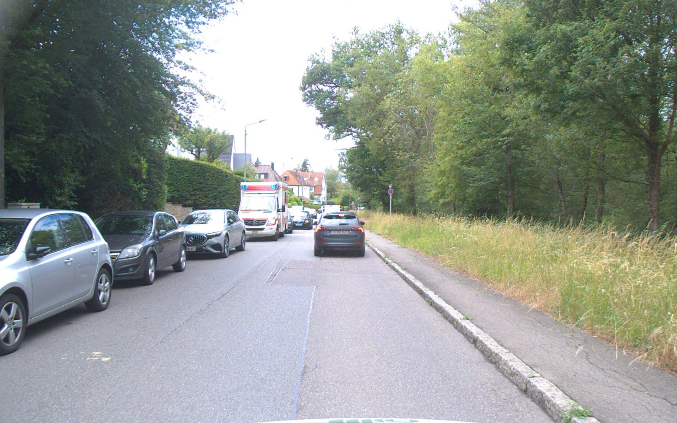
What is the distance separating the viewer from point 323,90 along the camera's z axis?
5934cm

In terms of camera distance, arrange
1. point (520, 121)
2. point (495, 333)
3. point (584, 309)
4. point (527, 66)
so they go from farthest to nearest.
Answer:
point (520, 121)
point (527, 66)
point (584, 309)
point (495, 333)

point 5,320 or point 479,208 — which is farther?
point 479,208

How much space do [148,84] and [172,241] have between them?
553 cm

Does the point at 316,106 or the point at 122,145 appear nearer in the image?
the point at 122,145

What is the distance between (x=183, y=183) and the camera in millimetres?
38538

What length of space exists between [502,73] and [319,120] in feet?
147

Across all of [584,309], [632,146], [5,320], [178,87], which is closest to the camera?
[5,320]

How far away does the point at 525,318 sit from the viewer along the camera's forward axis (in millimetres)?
7721

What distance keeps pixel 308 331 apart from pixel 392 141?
37.4 metres

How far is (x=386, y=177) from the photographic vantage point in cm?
4728

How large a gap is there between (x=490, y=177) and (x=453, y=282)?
1419 cm

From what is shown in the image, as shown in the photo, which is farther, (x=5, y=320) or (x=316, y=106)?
(x=316, y=106)

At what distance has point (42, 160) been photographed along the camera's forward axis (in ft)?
47.7

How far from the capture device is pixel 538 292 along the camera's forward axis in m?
9.28

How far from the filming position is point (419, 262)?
52.8 feet

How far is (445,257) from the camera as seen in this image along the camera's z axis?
15.3 metres

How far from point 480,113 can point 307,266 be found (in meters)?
14.0

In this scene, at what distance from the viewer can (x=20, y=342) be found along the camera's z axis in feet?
19.8

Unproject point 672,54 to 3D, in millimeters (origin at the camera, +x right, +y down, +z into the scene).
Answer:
(6265, -2798, 10842)

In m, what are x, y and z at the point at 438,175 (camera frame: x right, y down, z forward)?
(5.30, -1.73, 31.91)

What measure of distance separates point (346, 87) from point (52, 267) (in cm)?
4183

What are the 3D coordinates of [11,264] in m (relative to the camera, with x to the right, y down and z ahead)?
(-3.51, 0.57, 6.01)
